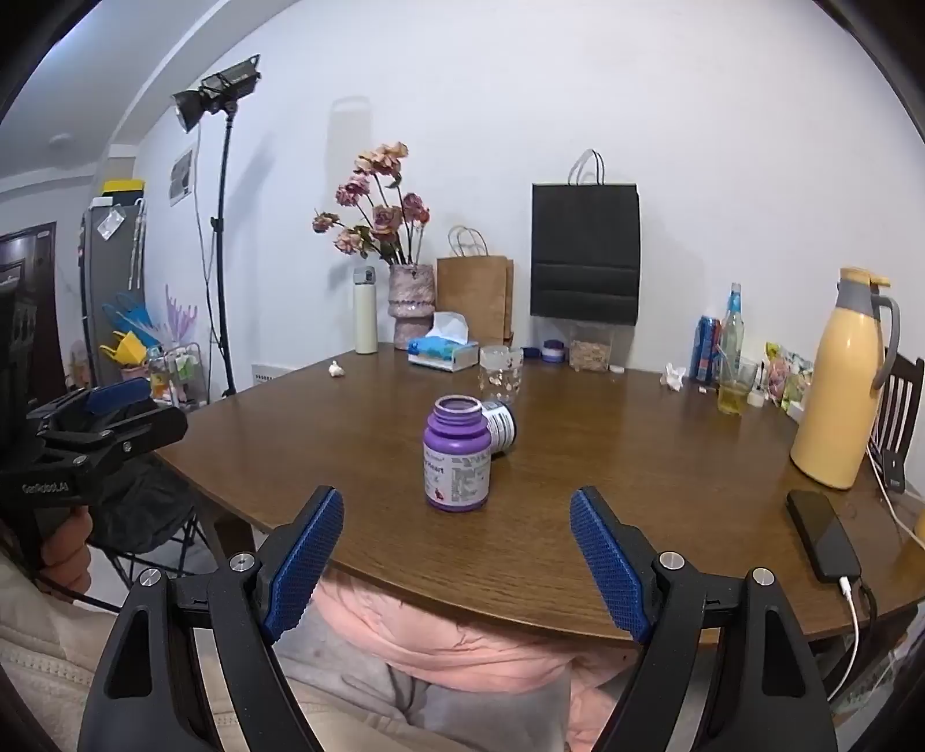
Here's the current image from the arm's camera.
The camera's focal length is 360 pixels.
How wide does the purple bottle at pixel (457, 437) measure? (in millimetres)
59 mm
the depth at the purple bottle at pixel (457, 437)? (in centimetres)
30.3 cm
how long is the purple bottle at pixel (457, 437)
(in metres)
0.109 m
